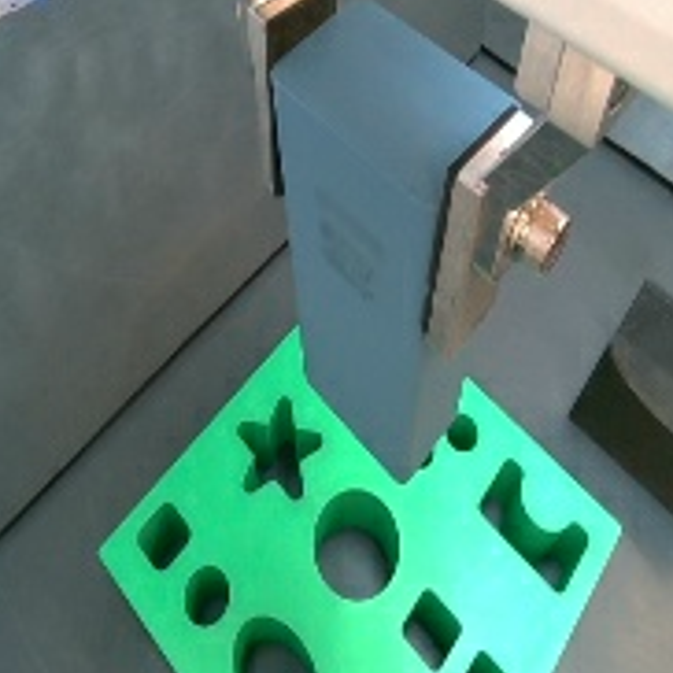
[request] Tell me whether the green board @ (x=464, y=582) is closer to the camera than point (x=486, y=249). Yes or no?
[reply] No
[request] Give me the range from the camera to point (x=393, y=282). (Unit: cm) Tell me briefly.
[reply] The range from the camera to point (x=393, y=282) is 14.4 centimeters.
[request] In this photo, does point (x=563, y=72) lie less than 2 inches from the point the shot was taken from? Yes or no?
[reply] No
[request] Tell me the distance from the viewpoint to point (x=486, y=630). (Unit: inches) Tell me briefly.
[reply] The distance from the camera to point (x=486, y=630) is 12.9 inches.
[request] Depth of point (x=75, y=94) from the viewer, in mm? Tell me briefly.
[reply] The depth of point (x=75, y=94) is 330 millimeters.
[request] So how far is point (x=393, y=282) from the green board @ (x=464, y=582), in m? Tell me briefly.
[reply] The green board @ (x=464, y=582) lies at a distance from point (x=393, y=282) of about 0.237 meters.
